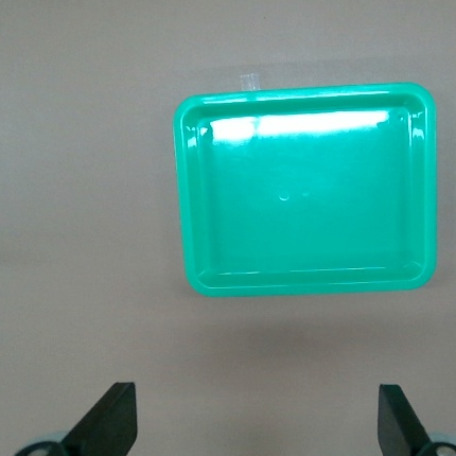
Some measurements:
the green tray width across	33 centimetres
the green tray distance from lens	56 centimetres
